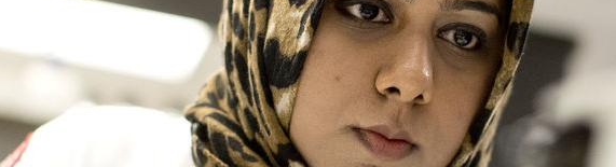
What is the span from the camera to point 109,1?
3.17 metres

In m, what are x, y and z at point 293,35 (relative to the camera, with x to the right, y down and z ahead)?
(-0.01, -0.05, 1.13)

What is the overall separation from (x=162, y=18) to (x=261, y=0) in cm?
207

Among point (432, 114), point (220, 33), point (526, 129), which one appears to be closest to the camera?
point (432, 114)

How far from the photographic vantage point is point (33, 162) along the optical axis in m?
1.29

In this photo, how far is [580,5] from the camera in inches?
133

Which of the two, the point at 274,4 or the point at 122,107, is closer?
the point at 274,4

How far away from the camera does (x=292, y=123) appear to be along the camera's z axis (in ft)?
3.75

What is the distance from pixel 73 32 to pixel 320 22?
2.38 m

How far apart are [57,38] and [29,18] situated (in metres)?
0.11

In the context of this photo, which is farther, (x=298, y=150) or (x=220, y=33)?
(x=220, y=33)

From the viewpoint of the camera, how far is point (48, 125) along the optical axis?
134 cm

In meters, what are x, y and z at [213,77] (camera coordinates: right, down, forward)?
(-0.11, -0.01, 1.41)

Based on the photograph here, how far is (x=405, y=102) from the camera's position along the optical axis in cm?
107

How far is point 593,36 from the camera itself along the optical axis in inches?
138

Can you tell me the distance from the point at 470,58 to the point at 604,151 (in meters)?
0.16

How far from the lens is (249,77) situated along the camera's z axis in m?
1.21

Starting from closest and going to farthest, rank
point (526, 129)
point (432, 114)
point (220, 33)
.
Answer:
1. point (432, 114)
2. point (220, 33)
3. point (526, 129)

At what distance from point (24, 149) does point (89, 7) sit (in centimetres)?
196

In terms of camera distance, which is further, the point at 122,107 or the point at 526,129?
the point at 526,129

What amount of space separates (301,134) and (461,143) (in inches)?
6.4

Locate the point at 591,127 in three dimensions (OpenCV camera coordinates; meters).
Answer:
(0.53, 0.08, 2.16)

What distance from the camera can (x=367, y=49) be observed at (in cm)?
110
